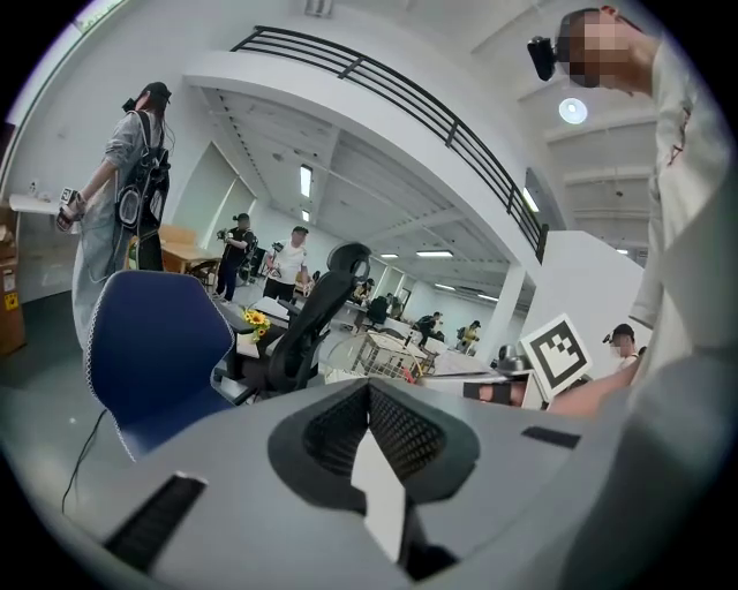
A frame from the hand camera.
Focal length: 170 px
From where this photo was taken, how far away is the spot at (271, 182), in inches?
152.1
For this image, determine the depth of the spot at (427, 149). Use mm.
1476
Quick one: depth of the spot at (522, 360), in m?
0.145
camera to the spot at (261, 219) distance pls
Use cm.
457.9
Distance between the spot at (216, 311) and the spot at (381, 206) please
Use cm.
352.6
